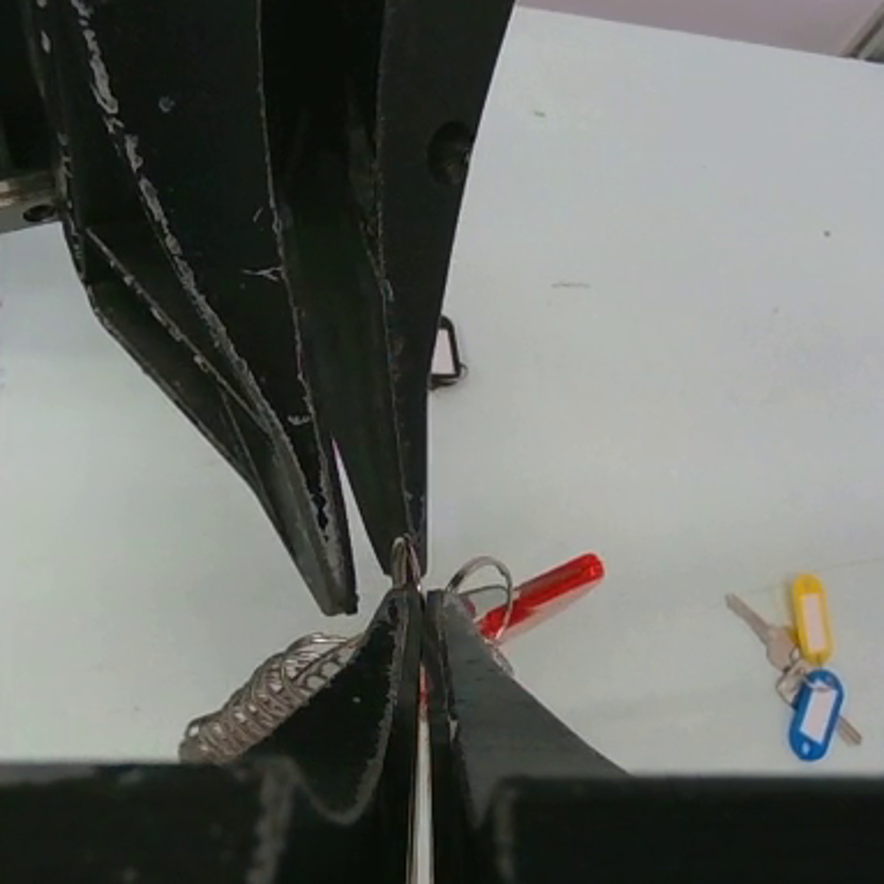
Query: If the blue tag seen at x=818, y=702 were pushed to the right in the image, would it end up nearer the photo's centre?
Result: No
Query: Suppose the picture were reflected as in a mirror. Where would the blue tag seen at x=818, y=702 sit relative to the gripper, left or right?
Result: Left
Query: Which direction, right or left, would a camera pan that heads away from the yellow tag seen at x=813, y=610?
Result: Left
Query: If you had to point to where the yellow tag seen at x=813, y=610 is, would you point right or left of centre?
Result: Right
